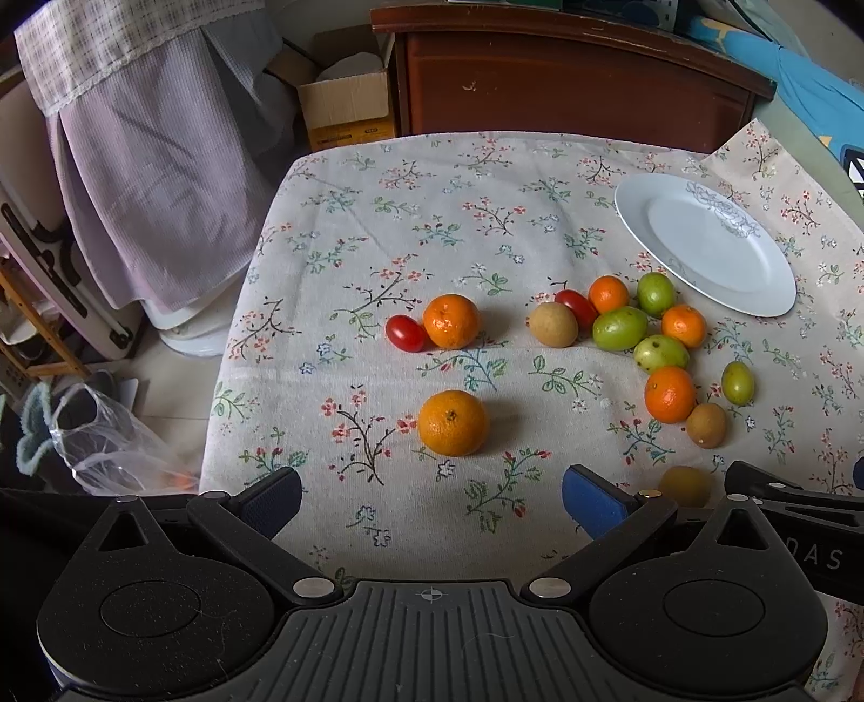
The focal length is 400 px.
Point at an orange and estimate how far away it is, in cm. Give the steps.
Location: (451, 420)
Edge pixels: (417, 423), (489, 423)
Span in pixels = 489 - 417 = 72 px
Physical span ≈ 3.5 cm
Depth = focal length × physical span / span in pixels = 400 × 3.5 / 72 = 19.4 cm
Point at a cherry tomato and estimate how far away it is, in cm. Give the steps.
Location: (406, 335)
Edge pixels: (388, 320), (423, 347)
Span in pixels = √((423 - 388)² + (347 - 320)²) = 44 px
Physical span ≈ 2.7 cm
Depth = focal length × physical span / span in pixels = 400 × 2.7 / 44 = 24.5 cm
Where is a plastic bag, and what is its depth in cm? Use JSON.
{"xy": [112, 454], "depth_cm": 40.4}
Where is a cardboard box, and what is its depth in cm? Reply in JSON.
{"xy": [343, 110], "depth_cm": 46.1}
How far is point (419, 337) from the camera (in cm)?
23.8
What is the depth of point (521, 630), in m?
0.05
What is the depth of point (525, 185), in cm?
34.9
